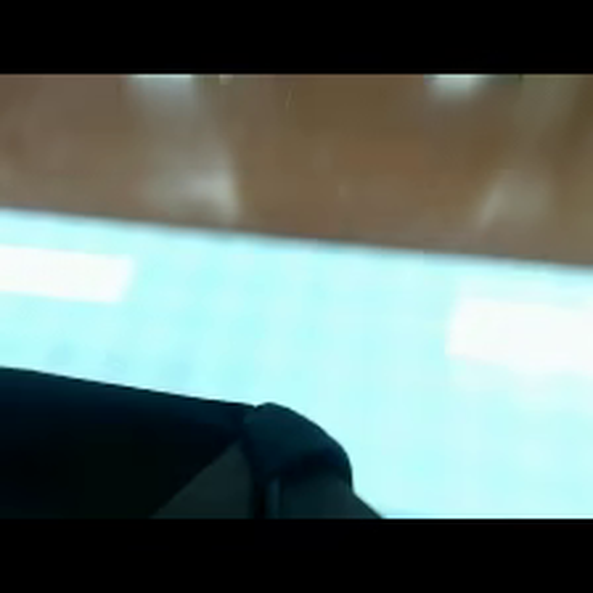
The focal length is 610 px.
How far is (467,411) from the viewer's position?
2.348 feet

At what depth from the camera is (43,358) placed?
2.648 ft

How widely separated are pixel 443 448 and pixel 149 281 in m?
0.454

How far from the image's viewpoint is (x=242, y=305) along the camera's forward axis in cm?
82.9

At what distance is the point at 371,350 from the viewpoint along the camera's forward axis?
2.543 feet

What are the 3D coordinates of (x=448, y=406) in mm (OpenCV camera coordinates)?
(227, 92, 722)

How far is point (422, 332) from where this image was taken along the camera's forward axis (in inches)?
30.88

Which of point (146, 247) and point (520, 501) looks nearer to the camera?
point (520, 501)

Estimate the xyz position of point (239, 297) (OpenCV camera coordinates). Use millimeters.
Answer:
(-25, -44, 838)

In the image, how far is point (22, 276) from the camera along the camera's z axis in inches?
35.09

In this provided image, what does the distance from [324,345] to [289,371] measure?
0.059m

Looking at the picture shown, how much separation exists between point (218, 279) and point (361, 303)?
7.99 inches

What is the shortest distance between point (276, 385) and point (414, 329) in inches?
7.67

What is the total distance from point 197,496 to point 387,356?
2.142ft

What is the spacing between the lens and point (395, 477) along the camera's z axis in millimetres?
678

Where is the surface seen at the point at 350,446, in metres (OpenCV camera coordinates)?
(0.108, 0.136, 0.704)

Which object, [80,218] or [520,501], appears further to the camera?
[80,218]

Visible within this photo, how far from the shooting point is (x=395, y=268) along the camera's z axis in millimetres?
846

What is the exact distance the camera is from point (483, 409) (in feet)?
2.352

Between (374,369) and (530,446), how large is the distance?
19.5cm
